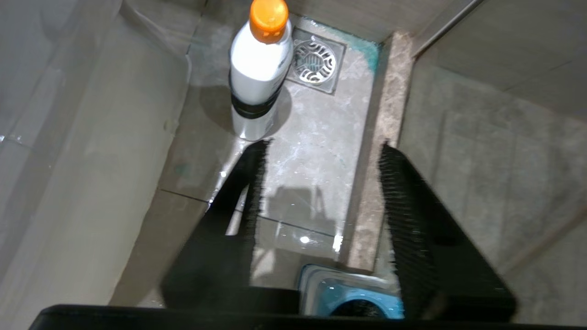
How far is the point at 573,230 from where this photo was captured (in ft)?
1.864

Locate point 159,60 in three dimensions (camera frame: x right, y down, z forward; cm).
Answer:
(-18.5, -14.1, 40.5)

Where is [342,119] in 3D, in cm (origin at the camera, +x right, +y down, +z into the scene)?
(8.4, -8.0, 53.6)

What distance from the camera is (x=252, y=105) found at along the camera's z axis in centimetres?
32.7

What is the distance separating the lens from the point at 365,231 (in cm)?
45.4

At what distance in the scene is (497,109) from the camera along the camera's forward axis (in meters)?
0.574

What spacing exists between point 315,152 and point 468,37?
1.005 feet

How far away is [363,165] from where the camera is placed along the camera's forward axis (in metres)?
0.495

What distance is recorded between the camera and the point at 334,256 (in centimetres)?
49.1

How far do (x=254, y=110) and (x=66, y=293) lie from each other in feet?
0.939

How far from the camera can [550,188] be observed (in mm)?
569

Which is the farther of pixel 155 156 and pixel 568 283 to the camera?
pixel 568 283

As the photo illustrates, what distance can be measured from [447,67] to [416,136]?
16.9cm

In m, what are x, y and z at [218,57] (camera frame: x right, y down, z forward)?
(-0.132, -0.181, 0.511)

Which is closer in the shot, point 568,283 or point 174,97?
point 174,97

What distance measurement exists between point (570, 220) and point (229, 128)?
26.23 inches

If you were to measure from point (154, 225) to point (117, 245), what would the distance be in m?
0.062

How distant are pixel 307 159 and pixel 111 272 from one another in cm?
33.2

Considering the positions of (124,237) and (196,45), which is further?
(196,45)

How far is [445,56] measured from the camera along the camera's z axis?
0.529 meters

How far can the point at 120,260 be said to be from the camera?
0.415 m
